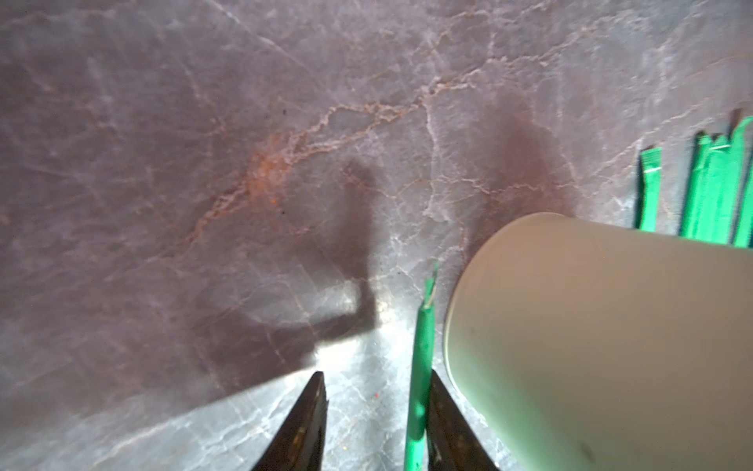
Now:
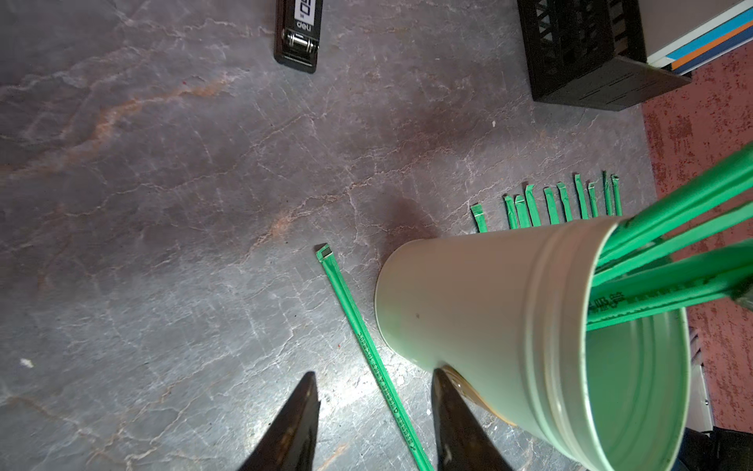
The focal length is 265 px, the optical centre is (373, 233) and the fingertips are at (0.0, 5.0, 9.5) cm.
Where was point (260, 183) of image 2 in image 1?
[213, 58]
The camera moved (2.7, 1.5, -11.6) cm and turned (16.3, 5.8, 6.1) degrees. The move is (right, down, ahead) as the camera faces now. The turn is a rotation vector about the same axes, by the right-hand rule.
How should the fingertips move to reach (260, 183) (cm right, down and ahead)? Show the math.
Match in image 1: (213, 58)
Lens distortion: small
Without the rotation = (213, 58) rotated by (-16.3, -5.8, -6.1) degrees = (184, 161)
Disparity in x = 184 - 260 = -76 px
Pixels from centre = 184 - 373 = -189 px
Depth = (focal length · move right - pixels from centre · move ahead) / disparity = (265 · 2.7 - (-189) · (-11.6)) / (-76) = (715.5 - 2192.4) / (-76) = -1476.9 / (-76) = 19.4 cm
Right of the camera ≈ -8.3 cm
Down from the camera ≈ -3.4 cm
Offset = (right, down, depth) - fingertips = (-8.3, -3.4, 19.4) - (0.0, 5.0, 9.5) = (-8.3, -8.4, 9.9) cm
If I closed now, would that point be between the fingertips? no
